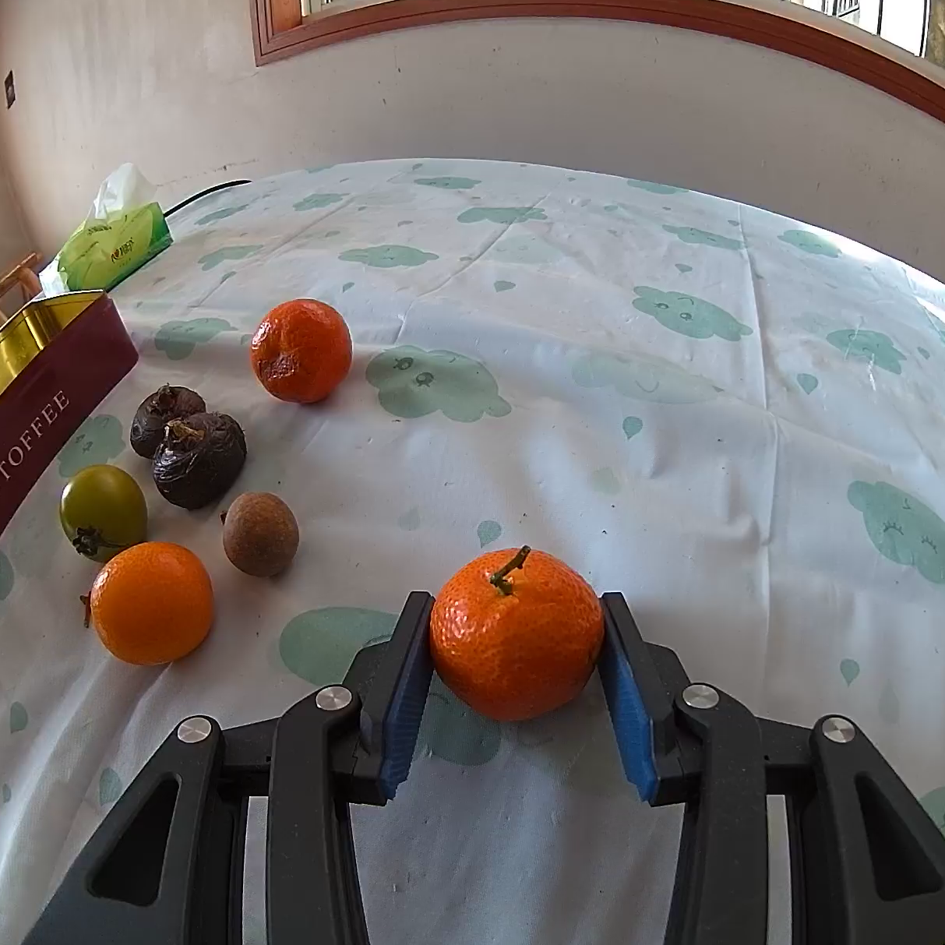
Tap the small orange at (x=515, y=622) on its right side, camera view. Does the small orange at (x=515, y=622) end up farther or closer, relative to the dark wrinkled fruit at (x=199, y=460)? closer
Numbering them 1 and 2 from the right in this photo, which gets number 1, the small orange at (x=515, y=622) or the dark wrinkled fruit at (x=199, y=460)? the small orange
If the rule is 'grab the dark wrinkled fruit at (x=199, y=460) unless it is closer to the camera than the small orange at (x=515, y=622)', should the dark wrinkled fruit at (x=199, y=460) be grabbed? yes
